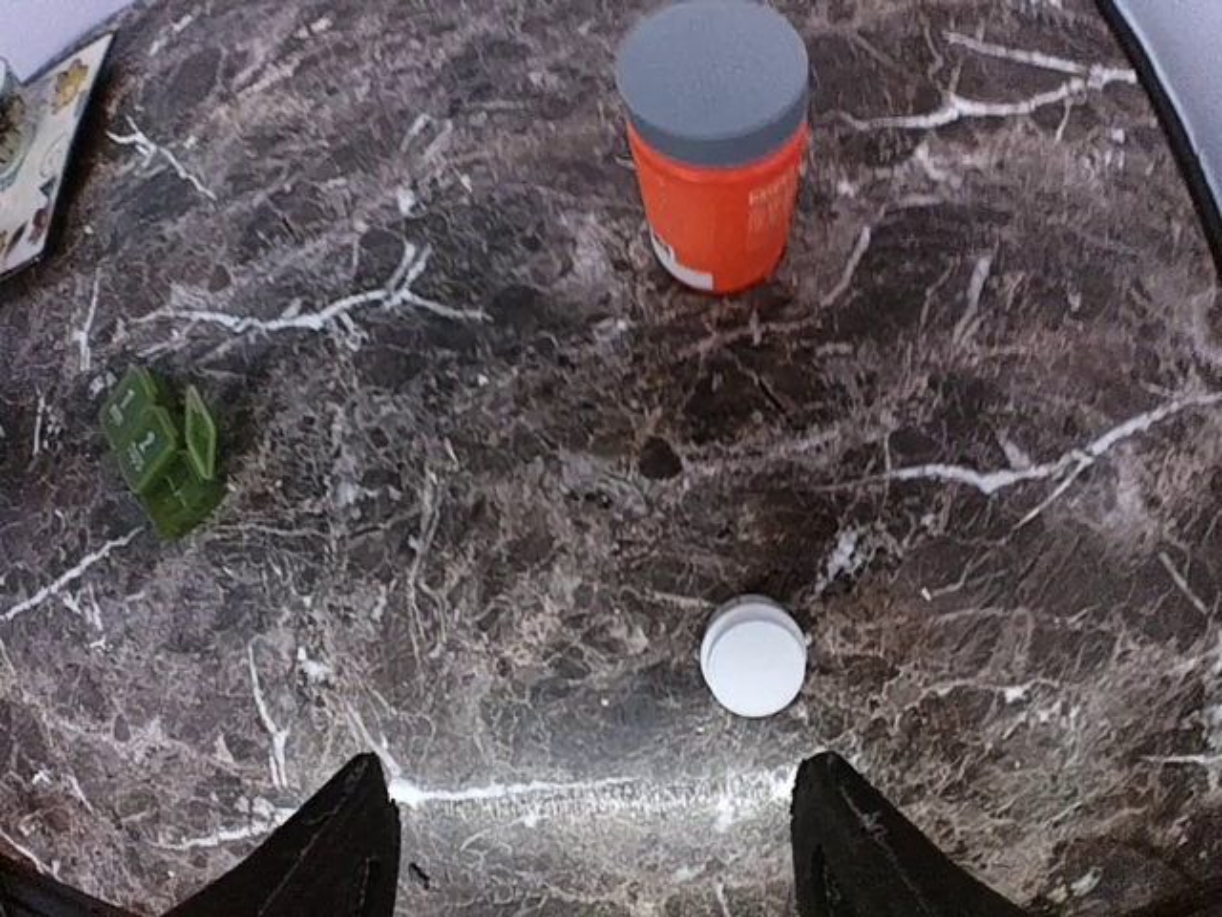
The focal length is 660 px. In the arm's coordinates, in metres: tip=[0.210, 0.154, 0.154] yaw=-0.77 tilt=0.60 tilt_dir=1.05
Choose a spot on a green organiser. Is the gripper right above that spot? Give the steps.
Green organiser: pixel (159, 434)
Spot straight below the gripper: (662, 650)
Error right in the image ≈ -0.232 m
Error up in the image ≈ 0.087 m
Image right, in the arm's axes = (cos(yaw), sin(yaw)) = (cos(-0.77), sin(-0.77)) = (0.718, -0.696)
Image up, in the arm's axes = (-sin(yaw), cos(yaw)) = (0.696, 0.718)
Move = error right · image right + error up · image up = -0.232 · (0.718, -0.696) + 0.087 · (0.696, 0.718) = (-0.106, 0.224) m
Goal = tip + move = (0.210, 0.154) + (-0.106, 0.224) = (0.104, 0.378) m
Length of the move = √((-0.106)² + 0.224²) = 0.248 m
Lined up (within 0.02 m)? 0.248 ≥ 0.02, so no
